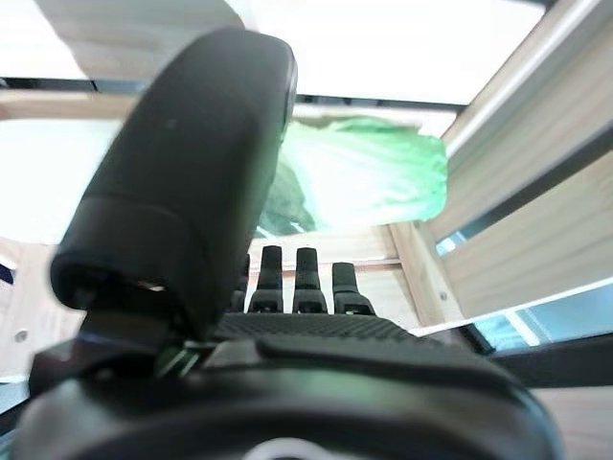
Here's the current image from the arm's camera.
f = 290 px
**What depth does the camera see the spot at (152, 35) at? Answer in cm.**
13.9

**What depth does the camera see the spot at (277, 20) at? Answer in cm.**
13.7

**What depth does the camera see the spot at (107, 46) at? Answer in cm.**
14.1

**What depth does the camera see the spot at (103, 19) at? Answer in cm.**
13.0

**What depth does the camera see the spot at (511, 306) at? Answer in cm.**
22.1

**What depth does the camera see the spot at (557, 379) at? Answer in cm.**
21.4

